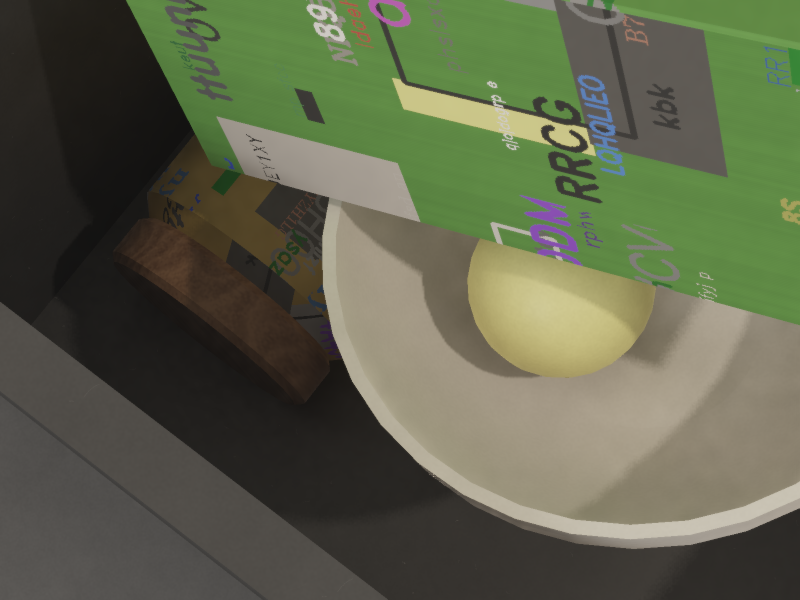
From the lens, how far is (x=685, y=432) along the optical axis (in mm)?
450

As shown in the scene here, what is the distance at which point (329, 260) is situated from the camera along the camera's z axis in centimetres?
42.8

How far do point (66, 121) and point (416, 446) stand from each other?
141 mm

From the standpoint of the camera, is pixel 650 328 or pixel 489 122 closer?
pixel 489 122

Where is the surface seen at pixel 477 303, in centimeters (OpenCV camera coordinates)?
(1.7, 0.1, 44.0)

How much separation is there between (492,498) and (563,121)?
8.4 cm

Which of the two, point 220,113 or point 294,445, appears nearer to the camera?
point 220,113

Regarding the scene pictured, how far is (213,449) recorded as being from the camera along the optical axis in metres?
0.547

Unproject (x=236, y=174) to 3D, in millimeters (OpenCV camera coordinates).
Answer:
(-41, -32, 494)

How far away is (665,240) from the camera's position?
1.244 feet

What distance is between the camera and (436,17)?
0.351 meters

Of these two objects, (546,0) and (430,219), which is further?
(430,219)

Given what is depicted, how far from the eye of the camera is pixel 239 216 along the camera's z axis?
1.607 ft

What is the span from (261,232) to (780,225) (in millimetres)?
168

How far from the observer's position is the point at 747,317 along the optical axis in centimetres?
45.9

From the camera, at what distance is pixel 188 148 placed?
51.2cm

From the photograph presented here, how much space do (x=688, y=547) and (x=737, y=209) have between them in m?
0.196
